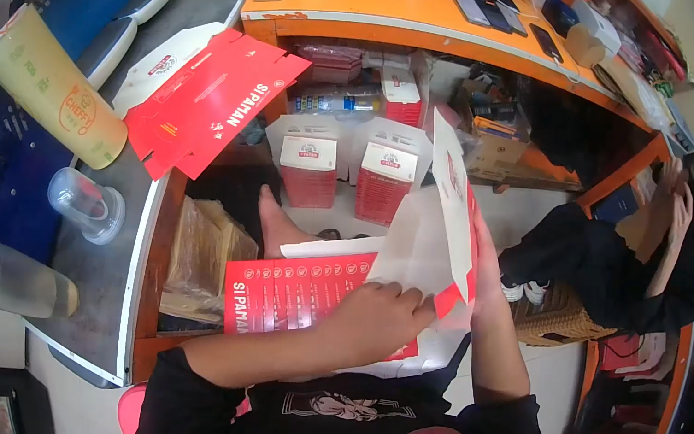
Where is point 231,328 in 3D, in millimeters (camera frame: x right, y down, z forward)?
(-187, 192, 424)

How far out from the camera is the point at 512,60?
588 mm

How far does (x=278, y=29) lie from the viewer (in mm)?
546

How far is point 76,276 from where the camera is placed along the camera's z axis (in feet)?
0.949

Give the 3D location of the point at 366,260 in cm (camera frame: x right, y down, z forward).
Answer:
(3.2, 7.1, 46.1)

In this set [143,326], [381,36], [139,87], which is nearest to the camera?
[143,326]

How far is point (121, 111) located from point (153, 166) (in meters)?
0.184

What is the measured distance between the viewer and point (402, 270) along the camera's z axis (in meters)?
0.408

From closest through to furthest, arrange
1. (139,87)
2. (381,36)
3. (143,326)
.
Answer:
(143,326) → (139,87) → (381,36)

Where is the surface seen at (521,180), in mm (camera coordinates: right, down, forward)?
(872, -155, 1209)

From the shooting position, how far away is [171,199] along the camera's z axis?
0.389 metres

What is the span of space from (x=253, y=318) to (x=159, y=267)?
173 mm

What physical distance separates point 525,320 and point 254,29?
1242 mm

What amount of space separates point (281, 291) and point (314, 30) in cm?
56.0

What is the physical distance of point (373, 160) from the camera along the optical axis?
0.902 metres

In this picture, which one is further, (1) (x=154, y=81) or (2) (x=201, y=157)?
(1) (x=154, y=81)

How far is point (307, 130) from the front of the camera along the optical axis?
2.881 feet

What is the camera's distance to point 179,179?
15.91 inches

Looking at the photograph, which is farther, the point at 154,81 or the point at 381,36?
the point at 381,36

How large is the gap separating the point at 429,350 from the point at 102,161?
0.674 meters

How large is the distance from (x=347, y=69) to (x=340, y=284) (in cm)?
102.3

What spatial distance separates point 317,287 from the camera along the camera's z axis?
0.447 meters
